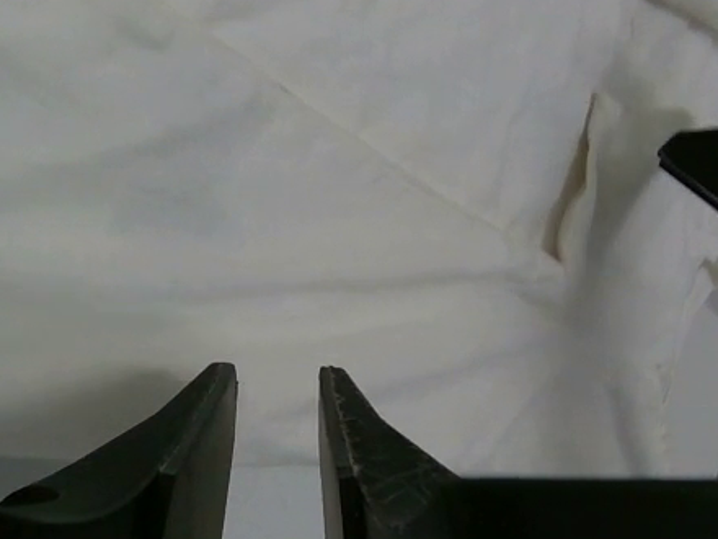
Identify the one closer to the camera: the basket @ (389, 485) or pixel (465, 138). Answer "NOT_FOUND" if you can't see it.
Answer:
NOT_FOUND
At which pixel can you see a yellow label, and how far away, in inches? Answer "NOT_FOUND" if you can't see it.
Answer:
NOT_FOUND
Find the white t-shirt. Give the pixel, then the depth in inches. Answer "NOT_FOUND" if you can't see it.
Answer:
(276, 124), 7.6 in
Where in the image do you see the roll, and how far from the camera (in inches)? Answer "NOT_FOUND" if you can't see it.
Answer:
NOT_FOUND
